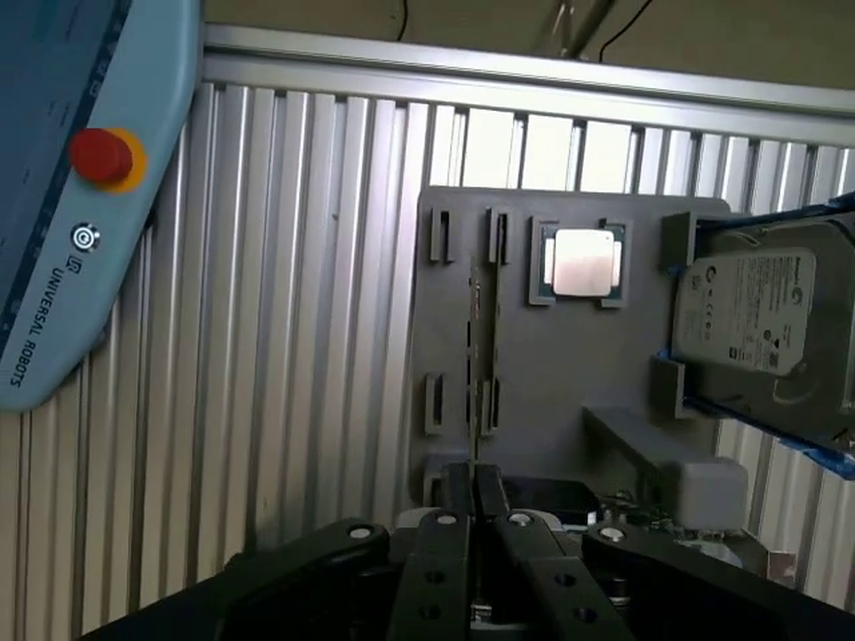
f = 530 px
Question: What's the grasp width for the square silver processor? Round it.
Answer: 4 centimeters.

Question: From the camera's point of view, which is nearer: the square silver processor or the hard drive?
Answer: The hard drive.

